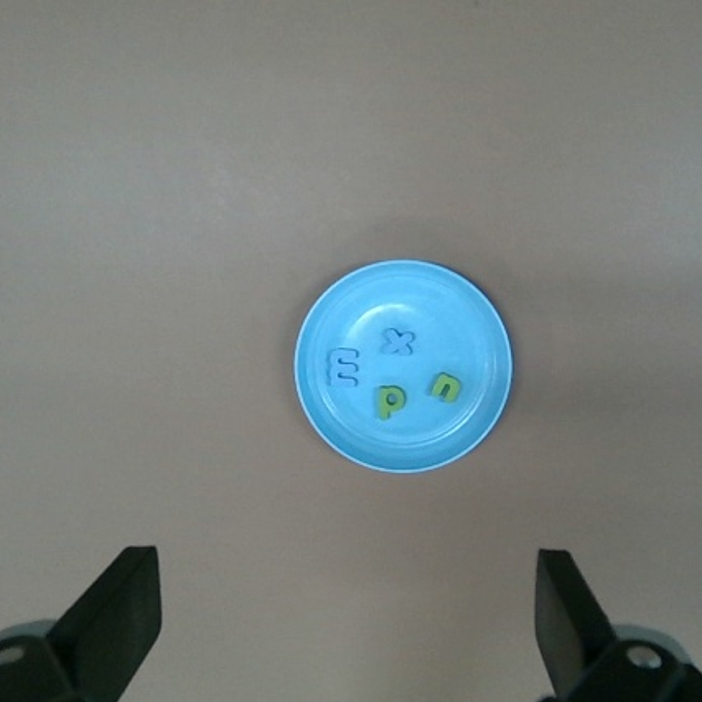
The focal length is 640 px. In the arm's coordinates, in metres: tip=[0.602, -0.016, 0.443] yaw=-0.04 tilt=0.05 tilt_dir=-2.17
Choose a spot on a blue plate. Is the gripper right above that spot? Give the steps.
Blue plate: at (402, 353)
Going straight down, the gripper lands at: (388, 350)
Gap right in the picture: about 0.013 m
Gap up in the picture: about -0.002 m
Picture right, in the arm's axes = (cos(yaw), sin(yaw)) = (cos(-0.04), sin(-0.04)) = (0.999, -0.040)
Picture up, in the arm's axes = (-sin(yaw), cos(yaw)) = (0.040, 0.999)
Move = gap right * picture right + gap up * picture up = 0.013 * (0.999, -0.040) + (-0.002) * (0.040, 0.999) = (0.013, -0.003) m
Goal = tip + move = (0.602, -0.016) + (0.013, -0.003) = (0.615, -0.019) m
Length of the move = sqrt(0.013^2 + (-0.003)^2) = 0.013 m
Lined up (within 0.02 m)? 0.013 < 0.02, so yes
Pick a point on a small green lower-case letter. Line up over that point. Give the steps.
Small green lower-case letter: at (391, 396)
Going straight down, the gripper lands at: (388, 350)
Gap right in the picture: about 0.002 m
Gap up in the picture: about -0.044 m
Picture right, in the arm's axes = (cos(yaw), sin(yaw)) = (cos(-0.04), sin(-0.04)) = (0.999, -0.040)
Picture up, in the arm's axes = (-sin(yaw), cos(yaw)) = (0.040, 0.999)
Move = gap right * picture right + gap up * picture up = 0.002 * (0.999, -0.040) + (-0.044) * (0.040, 0.999) = (0.000, -0.044) m
Goal = tip + move = (0.602, -0.016) + (0.000, -0.044) = (0.602, -0.060) m
Length of the move = sqrt(0.000^2 + (-0.044)^2) = 0.044 m
Lined up already (within 0.02 m)? 0.044 >= 0.02, so no
